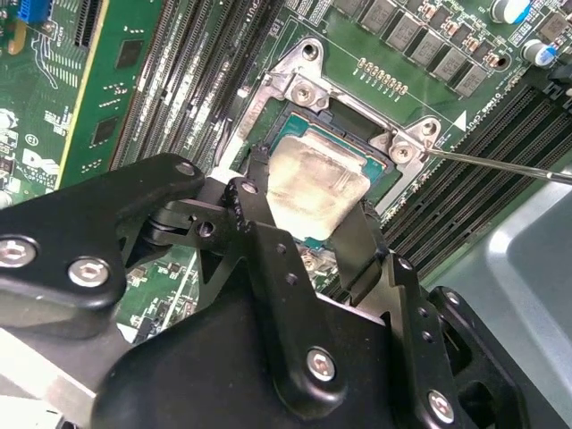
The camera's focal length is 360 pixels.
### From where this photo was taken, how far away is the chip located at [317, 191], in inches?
5.9 in

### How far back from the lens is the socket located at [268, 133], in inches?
5.6 in

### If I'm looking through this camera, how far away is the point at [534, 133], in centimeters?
13.9 cm

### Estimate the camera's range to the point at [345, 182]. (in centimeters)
14.6 cm

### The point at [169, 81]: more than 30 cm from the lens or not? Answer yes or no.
No

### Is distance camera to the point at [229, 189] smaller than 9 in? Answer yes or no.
Yes

